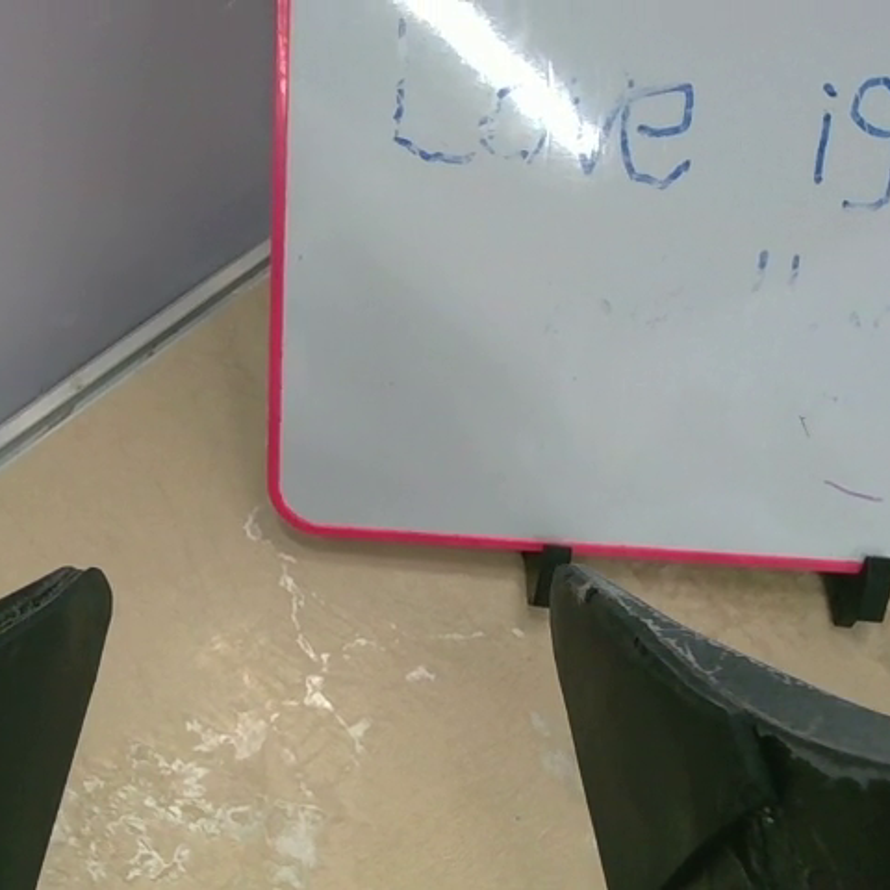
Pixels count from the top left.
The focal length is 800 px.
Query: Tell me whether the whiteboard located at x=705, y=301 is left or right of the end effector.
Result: Right
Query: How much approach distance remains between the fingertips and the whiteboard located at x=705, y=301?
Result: About 188 mm
